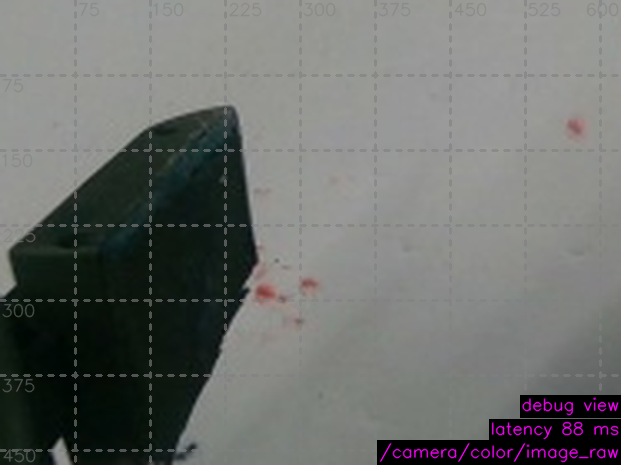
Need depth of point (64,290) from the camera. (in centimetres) 8.1
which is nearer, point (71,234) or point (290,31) point (71,234)
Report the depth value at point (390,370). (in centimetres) 14.4
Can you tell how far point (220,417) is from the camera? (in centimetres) 15.7
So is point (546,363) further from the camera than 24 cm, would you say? no
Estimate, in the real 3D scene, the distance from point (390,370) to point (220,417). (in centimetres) 3.7
